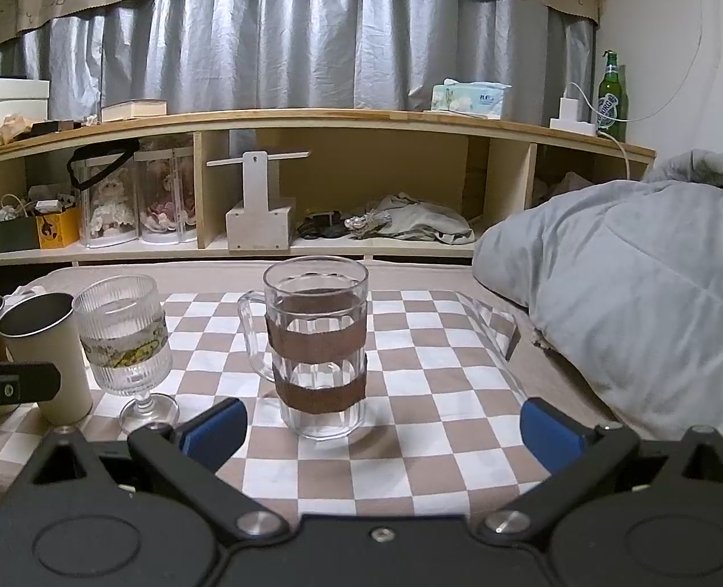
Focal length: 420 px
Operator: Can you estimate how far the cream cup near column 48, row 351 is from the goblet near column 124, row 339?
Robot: 8.5 cm
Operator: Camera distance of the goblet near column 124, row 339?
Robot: 26.3 cm
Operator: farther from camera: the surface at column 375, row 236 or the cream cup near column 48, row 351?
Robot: the surface at column 375, row 236
